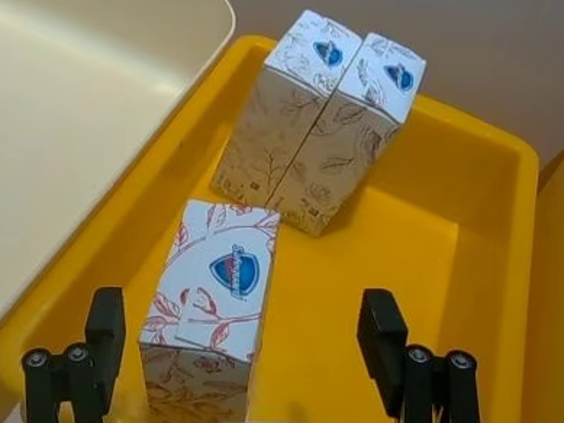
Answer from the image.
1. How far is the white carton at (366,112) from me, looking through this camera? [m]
0.261
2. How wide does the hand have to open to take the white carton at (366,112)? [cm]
3.3
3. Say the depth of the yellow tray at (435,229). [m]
0.351
